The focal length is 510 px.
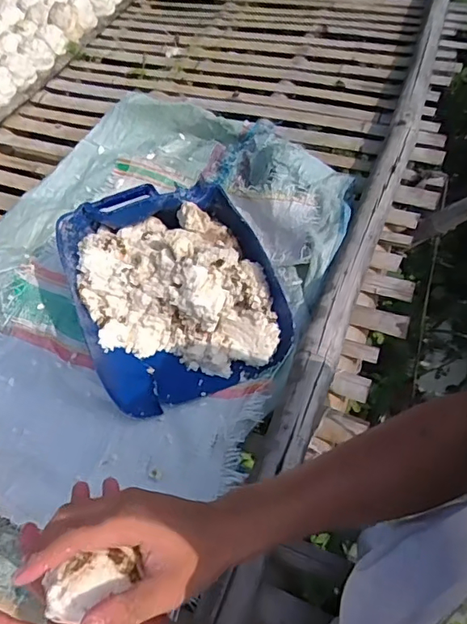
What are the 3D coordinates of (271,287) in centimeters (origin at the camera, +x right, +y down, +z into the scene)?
(5.8, -3.8, 77.8)

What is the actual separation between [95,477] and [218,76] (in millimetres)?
994

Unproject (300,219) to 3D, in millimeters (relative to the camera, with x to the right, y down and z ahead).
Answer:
(110, -152, 839)

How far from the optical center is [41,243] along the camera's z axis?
0.97m

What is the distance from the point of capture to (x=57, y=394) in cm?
77.0

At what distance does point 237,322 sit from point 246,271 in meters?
0.09

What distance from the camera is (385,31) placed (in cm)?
126.7

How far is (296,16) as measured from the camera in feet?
4.42

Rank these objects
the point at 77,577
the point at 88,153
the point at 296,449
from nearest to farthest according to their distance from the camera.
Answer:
the point at 77,577
the point at 296,449
the point at 88,153

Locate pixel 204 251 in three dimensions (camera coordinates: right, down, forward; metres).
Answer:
(-0.043, -0.088, 0.744)

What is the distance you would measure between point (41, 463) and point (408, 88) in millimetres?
939

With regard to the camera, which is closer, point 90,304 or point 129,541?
point 129,541

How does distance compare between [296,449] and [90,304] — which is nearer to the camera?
[296,449]

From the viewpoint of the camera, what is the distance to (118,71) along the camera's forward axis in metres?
1.32

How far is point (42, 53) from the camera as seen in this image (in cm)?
130.6

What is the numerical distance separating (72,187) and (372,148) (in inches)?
24.33

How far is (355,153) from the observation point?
40.26 inches

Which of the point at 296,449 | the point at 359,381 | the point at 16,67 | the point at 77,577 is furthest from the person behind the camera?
the point at 16,67

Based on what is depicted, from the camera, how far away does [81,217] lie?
810 mm

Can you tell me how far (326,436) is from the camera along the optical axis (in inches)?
27.46

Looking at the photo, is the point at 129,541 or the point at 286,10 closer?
the point at 129,541

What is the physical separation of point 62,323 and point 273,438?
417 mm

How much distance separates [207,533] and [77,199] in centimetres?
80.6
